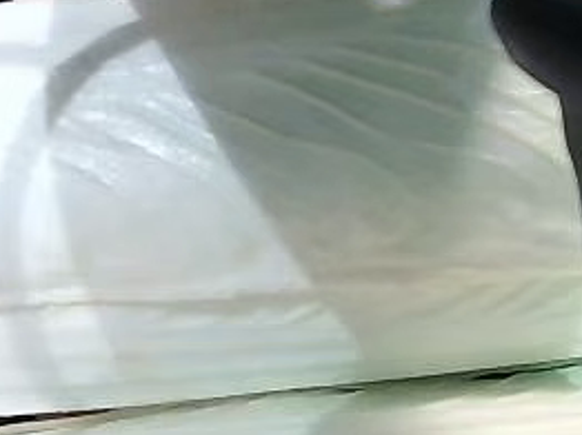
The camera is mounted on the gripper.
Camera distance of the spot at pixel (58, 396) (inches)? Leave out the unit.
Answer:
4.0
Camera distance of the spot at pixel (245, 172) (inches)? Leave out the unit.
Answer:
3.6
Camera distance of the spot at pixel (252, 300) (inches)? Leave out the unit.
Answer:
3.5
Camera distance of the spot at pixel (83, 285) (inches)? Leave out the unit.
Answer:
3.5
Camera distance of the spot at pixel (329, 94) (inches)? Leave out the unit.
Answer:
3.9
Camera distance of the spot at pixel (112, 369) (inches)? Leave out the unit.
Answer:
3.9
